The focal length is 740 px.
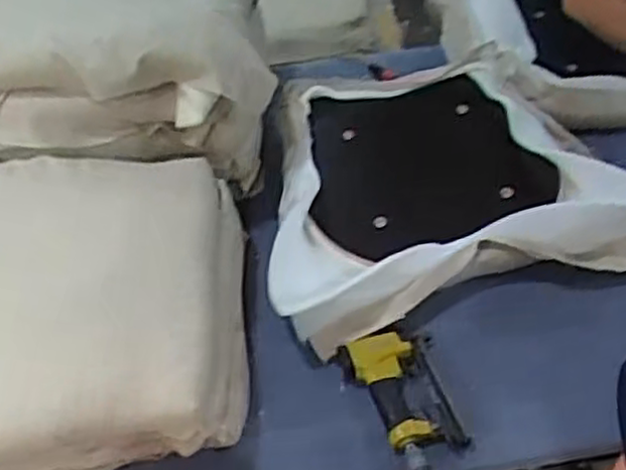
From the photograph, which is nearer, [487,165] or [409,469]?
[409,469]

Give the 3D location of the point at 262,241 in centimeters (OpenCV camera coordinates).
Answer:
(-8.3, 1.1, 123.3)

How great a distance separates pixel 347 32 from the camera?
80.34 inches

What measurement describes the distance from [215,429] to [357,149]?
1.967 ft

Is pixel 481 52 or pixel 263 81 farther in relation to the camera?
pixel 481 52

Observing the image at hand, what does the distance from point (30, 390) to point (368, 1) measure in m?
2.126

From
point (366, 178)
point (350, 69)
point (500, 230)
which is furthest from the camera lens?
point (350, 69)

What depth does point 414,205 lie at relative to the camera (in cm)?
125.3

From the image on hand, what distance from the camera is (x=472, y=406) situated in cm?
103.6

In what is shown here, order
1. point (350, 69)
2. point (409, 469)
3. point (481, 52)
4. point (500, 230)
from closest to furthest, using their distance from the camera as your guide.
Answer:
point (409, 469), point (500, 230), point (481, 52), point (350, 69)

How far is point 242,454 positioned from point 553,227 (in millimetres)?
584

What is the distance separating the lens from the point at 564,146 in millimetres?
1334

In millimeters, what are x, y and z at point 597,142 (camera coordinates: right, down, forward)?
(523, -170, 1358)

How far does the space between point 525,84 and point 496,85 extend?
58mm

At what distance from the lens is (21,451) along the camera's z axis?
90.4 cm

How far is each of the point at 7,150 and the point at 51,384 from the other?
396 millimetres

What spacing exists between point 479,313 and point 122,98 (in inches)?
25.59

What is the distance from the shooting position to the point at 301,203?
1.224m

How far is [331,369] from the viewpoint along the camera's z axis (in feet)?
3.631

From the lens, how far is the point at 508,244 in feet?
3.844

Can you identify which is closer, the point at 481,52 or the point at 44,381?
the point at 44,381

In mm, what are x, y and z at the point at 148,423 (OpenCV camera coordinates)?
(-199, 228, 906)

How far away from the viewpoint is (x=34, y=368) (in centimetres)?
106.4
